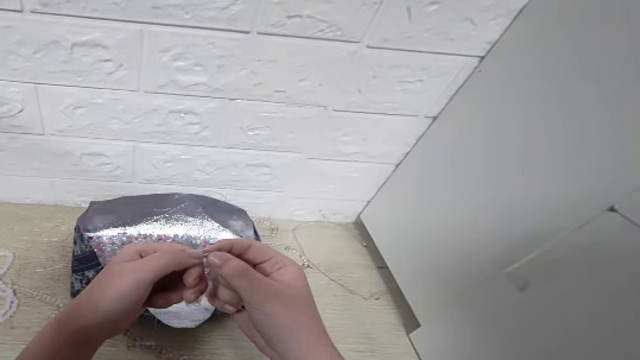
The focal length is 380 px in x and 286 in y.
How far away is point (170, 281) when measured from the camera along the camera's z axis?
240 mm

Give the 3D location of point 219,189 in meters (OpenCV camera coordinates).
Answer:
(-0.122, 0.013, 0.487)

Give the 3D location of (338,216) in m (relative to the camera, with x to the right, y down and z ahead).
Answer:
(0.025, 0.069, 0.584)

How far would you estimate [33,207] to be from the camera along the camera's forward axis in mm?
406

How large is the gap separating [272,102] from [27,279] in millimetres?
355

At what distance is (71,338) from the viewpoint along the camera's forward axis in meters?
0.174

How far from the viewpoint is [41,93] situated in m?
0.333

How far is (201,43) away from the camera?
35.8 centimetres

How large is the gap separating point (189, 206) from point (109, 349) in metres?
0.242

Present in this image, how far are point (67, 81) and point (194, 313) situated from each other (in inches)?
12.44

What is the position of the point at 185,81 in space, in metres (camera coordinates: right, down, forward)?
(-0.127, -0.130, 0.374)

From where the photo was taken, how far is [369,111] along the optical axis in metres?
0.467

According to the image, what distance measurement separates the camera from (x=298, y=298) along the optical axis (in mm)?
239

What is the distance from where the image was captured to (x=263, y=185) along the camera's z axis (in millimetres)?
506

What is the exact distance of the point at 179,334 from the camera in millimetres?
314

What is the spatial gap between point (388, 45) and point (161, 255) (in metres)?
0.330

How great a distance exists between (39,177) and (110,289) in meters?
0.315

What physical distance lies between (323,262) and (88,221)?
0.298 m
